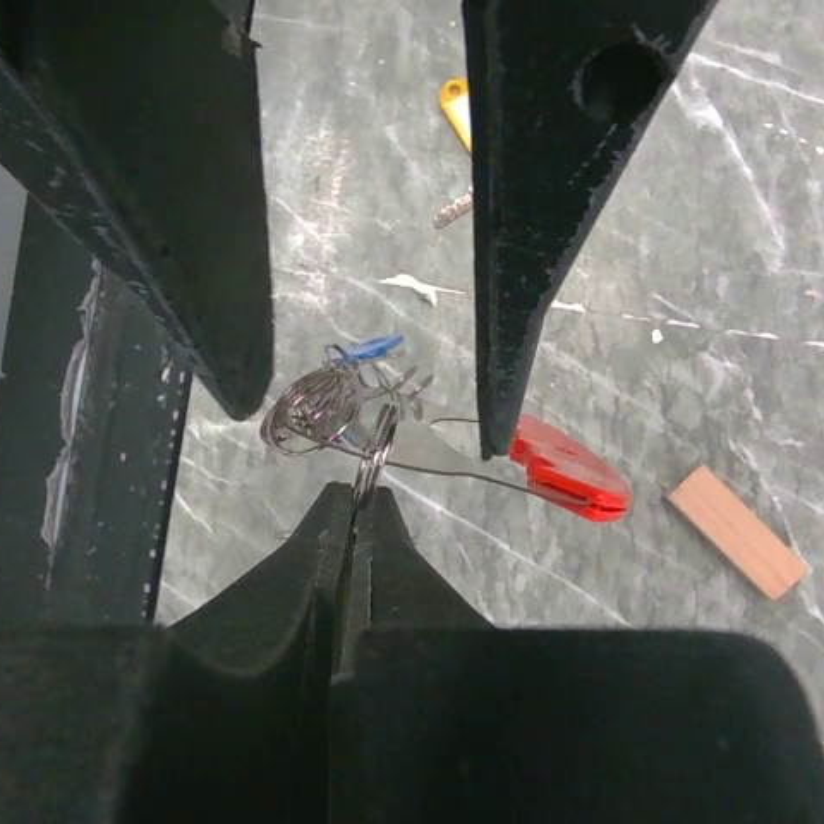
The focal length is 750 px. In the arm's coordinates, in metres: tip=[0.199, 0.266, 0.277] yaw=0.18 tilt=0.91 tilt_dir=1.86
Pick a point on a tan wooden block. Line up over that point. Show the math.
Tan wooden block: at (702, 498)
Where the gripper would land: (446, 456)
Error right in the picture ≈ 0.133 m
Error up in the picture ≈ -0.021 m
Picture right, in the arm's axes = (cos(yaw), sin(yaw)) = (cos(0.18), sin(0.18)) = (0.984, 0.179)
Picture up, in the arm's axes = (-sin(yaw), cos(yaw)) = (-0.179, 0.984)
Move = error right * picture right + error up * picture up = 0.133 * (0.984, 0.179) + (-0.021) * (-0.179, 0.984) = (0.135, 0.003) m
Target = tip + move = (0.199, 0.266) + (0.135, 0.003) = (0.334, 0.269) m
Distance to move = sqrt(0.135^2 + 0.003^2) = 0.135 m
Already lined up (within 0.02 m)? 0.135 >= 0.02, so no
